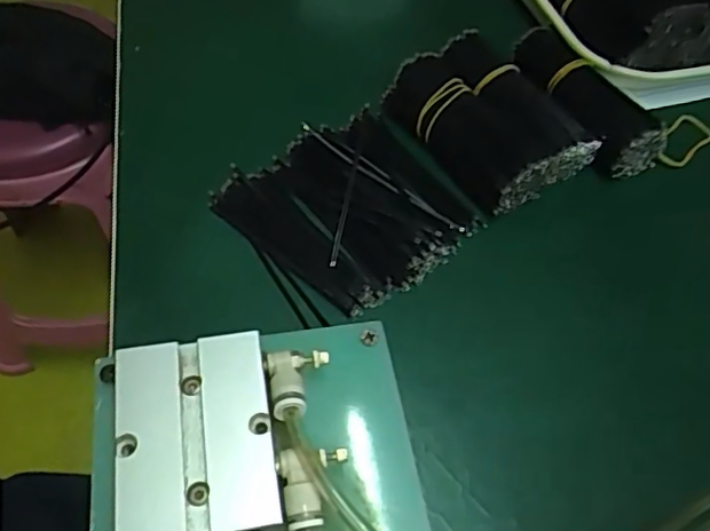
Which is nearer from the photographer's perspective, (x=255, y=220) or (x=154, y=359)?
(x=154, y=359)

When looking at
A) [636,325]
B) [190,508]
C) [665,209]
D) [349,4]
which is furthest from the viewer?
[349,4]

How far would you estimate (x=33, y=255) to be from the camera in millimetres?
1163

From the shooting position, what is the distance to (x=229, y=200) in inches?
13.07

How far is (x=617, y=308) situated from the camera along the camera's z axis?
1.089ft

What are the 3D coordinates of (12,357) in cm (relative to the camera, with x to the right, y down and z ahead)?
(-54.7, 14.7, 102.8)

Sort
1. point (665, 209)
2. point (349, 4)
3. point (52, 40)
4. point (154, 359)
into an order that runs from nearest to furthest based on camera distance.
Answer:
point (154, 359), point (665, 209), point (349, 4), point (52, 40)

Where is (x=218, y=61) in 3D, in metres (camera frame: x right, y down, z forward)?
(-0.137, -0.204, 0.644)

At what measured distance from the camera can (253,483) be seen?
0.222 metres

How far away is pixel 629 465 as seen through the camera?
279mm

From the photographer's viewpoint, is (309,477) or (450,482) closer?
(309,477)

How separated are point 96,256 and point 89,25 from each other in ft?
1.666

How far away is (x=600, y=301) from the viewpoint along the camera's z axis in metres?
0.333

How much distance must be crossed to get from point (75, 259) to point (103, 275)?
58mm

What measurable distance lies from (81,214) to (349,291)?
967 mm

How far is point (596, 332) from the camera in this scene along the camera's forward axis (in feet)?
1.050

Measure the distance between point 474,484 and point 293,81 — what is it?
48.3cm

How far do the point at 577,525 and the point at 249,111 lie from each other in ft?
1.817

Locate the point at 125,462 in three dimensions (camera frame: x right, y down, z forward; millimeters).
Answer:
(-79, 68, 222)

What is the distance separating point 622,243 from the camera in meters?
0.352

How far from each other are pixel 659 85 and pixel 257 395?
12.65 inches

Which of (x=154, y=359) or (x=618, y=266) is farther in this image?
(x=618, y=266)

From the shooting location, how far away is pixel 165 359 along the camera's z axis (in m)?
0.243
